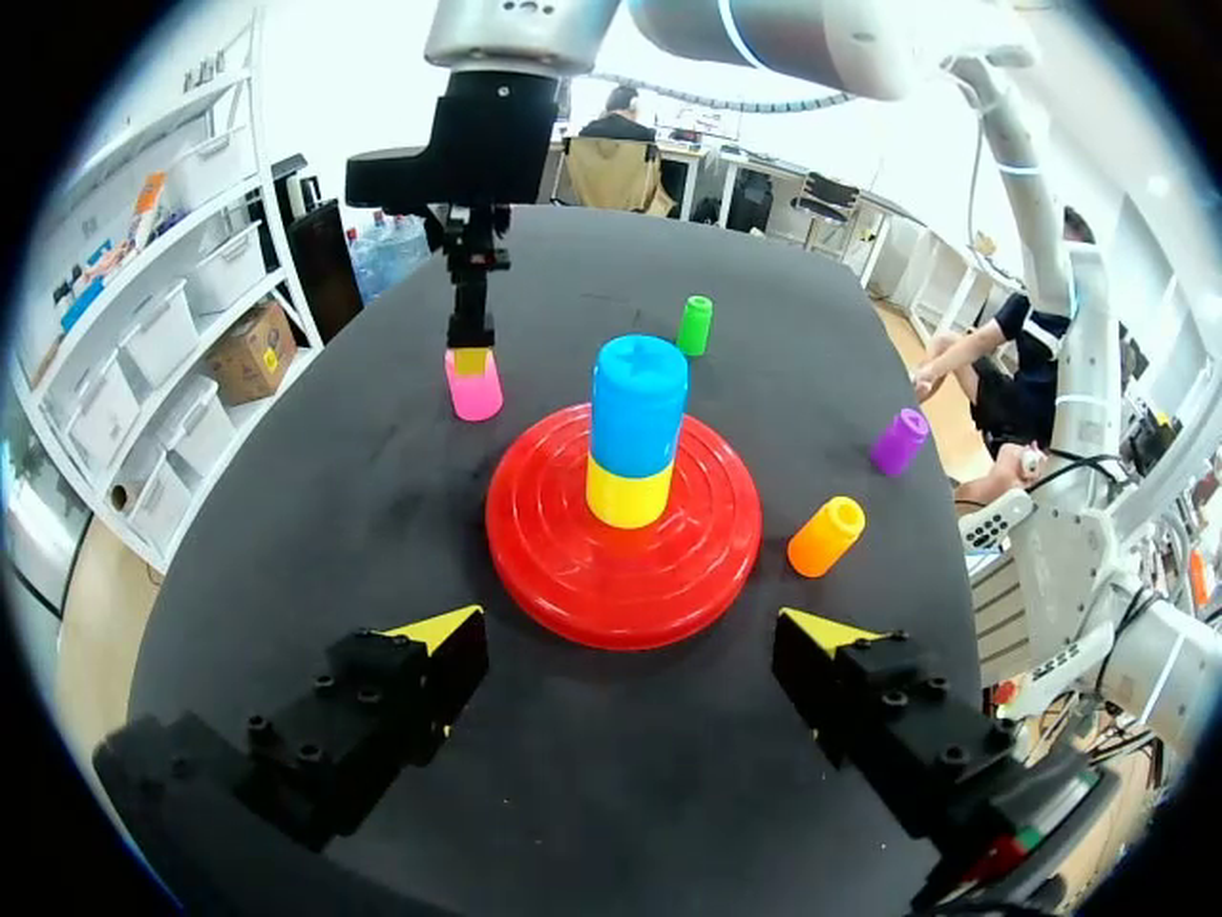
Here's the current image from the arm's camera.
The blue cylinder at (638, 400) is approximately 3.9 centimetres in width.
In real life, the blue cylinder at (638, 400) is about 6.5 centimetres long.
The distance from the blue cylinder at (638, 400) to the yellow cylinder at (621, 501) is 6.7 centimetres.
The nearer to the camera, of the green cylinder at (697, 314) and the yellow cylinder at (621, 501), is the yellow cylinder.
